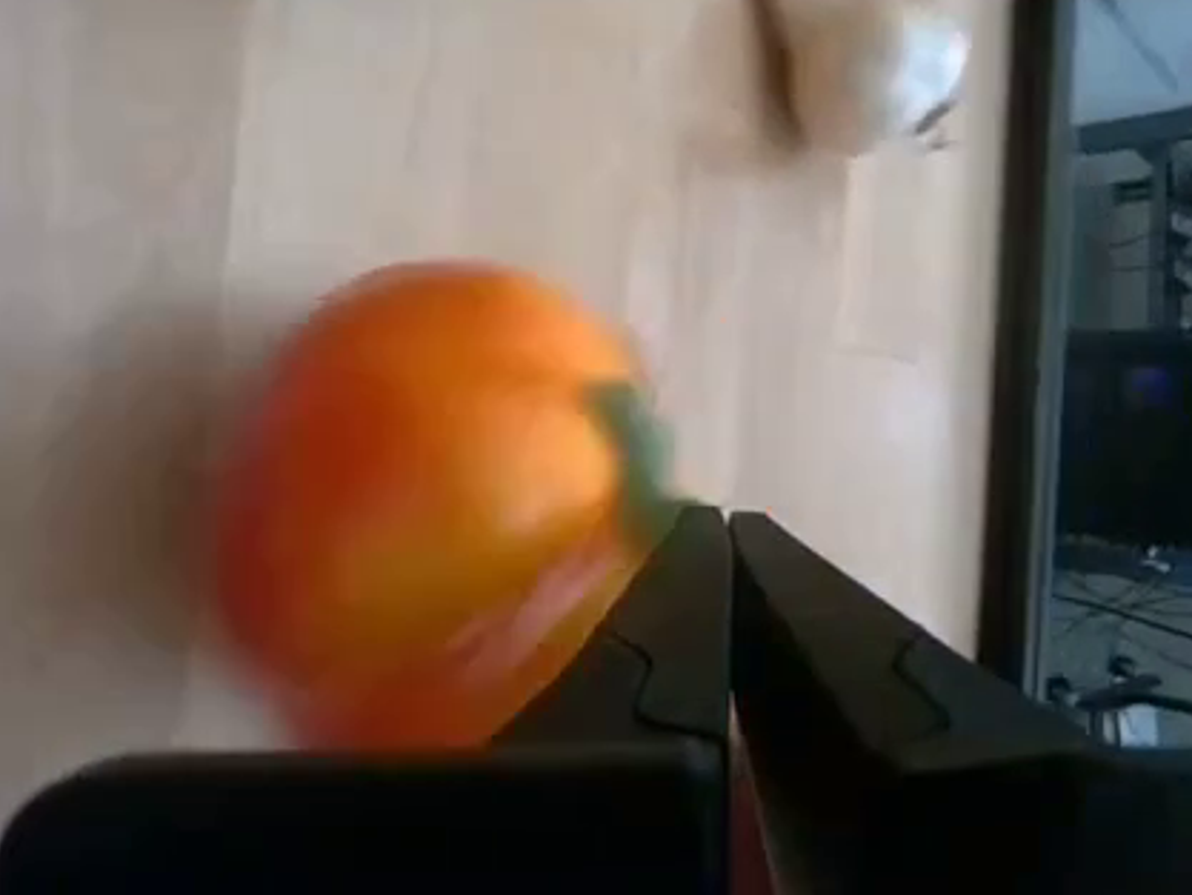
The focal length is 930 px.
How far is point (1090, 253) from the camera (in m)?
2.710
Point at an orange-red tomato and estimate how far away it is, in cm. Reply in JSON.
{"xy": [430, 553], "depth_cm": 10.7}
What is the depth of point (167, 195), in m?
0.148
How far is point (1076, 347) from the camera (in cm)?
226.9
